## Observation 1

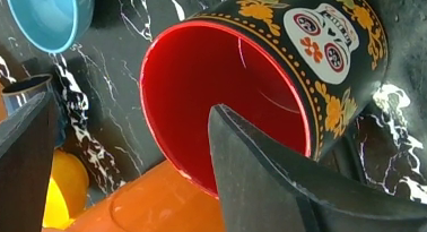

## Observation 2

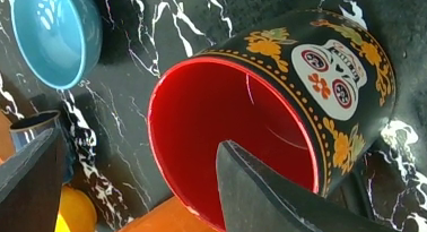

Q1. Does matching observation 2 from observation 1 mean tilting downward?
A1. no

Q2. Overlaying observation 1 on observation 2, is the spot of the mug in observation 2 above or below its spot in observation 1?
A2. below

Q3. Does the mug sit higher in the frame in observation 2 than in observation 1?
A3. no

